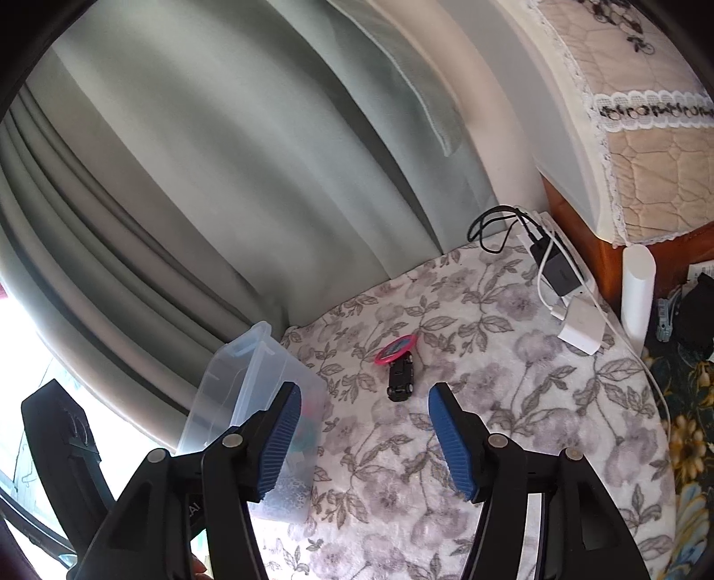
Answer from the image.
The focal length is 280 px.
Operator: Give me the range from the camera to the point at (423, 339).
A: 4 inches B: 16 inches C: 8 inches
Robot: B
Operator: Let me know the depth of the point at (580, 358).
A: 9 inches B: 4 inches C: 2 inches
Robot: A
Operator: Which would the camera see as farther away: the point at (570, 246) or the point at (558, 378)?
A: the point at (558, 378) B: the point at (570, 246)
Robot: B
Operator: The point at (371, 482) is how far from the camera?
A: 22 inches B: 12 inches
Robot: B
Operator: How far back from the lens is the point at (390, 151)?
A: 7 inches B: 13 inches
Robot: B
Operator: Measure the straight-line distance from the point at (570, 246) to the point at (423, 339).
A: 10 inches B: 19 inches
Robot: A
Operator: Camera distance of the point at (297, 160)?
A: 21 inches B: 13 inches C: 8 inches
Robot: B
